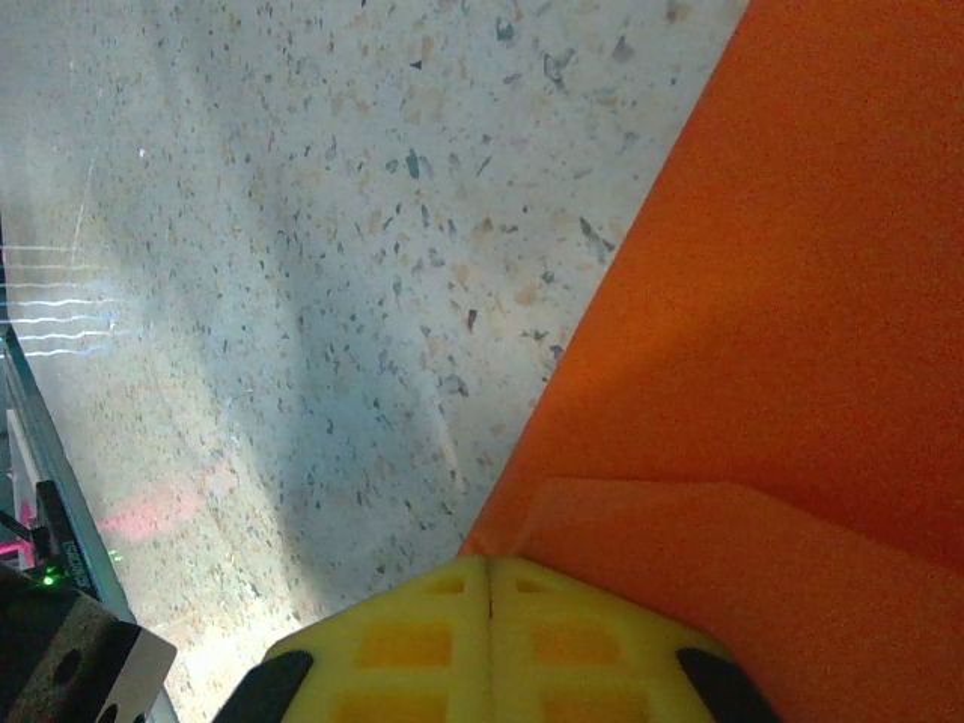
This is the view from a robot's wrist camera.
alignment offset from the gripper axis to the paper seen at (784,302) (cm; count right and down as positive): [3, -5]
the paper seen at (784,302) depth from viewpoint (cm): 6
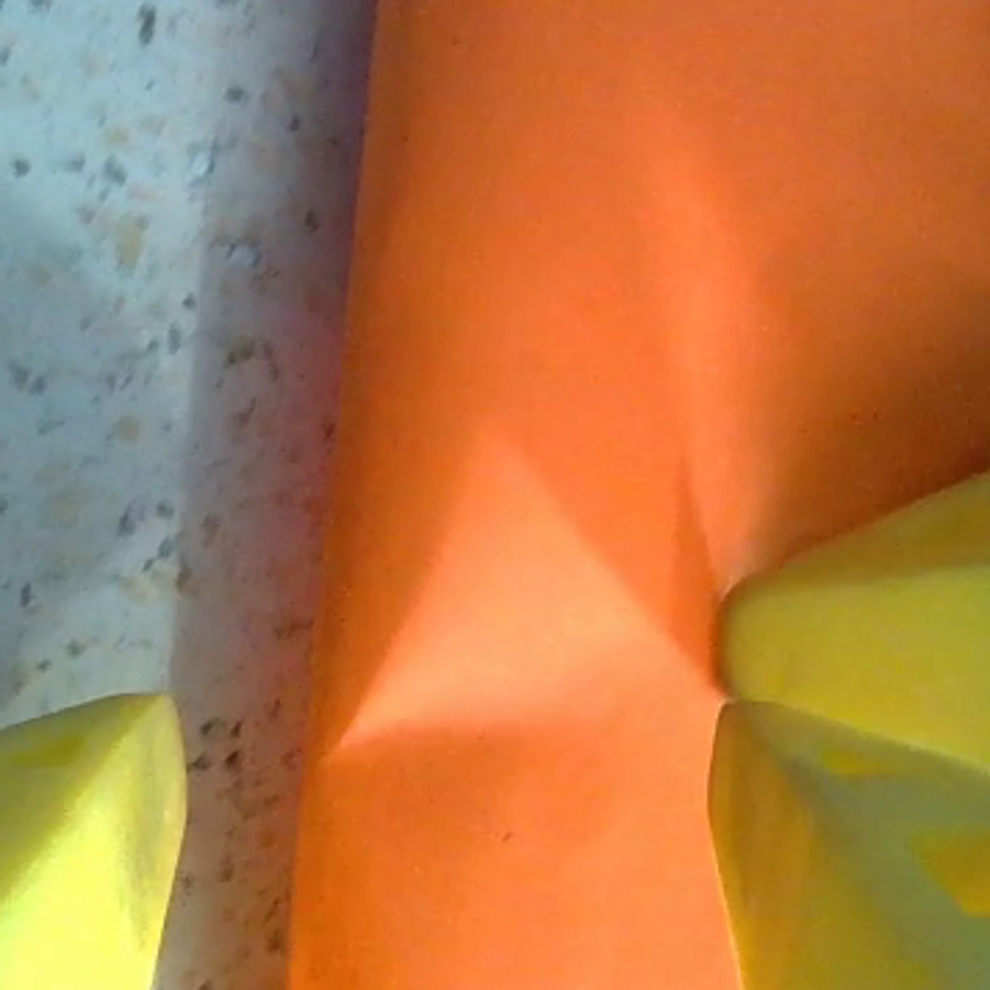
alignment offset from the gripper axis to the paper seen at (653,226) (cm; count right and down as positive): [2, -3]
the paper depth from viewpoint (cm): 13
